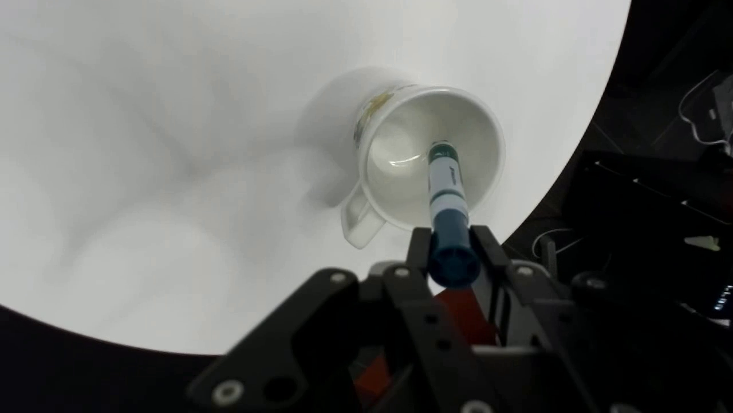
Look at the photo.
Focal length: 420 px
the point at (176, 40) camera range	284mm
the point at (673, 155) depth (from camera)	1311mm
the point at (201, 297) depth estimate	368mm
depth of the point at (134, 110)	296mm
